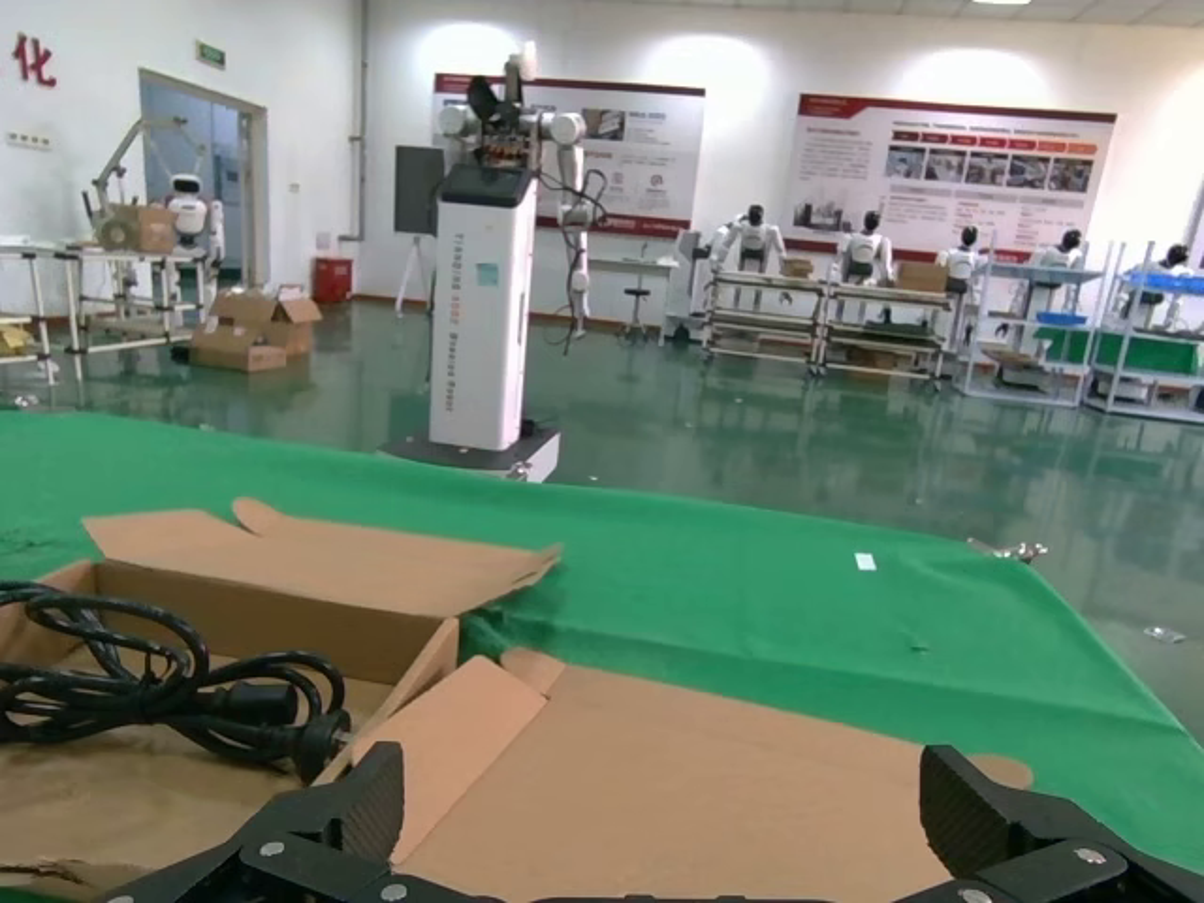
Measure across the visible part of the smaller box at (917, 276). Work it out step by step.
Actual size: about 34.3 cm
Edge pixels: (898, 274), (945, 280)
Size in pixels = sqrt((945 - 898)^2 + (280 - 274)^2) = 47 px
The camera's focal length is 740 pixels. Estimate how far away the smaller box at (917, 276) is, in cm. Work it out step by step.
Depth = focal length * actual size / size in pixels = 740 * 34.3 / 47 = 540.0 cm
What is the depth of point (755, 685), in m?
0.489
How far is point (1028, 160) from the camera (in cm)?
579.5
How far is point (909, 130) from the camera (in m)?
5.886
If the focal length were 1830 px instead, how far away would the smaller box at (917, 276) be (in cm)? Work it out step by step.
Depth = focal length * actual size / size in pixels = 1830 * 34.3 / 47 = 1335.5 cm
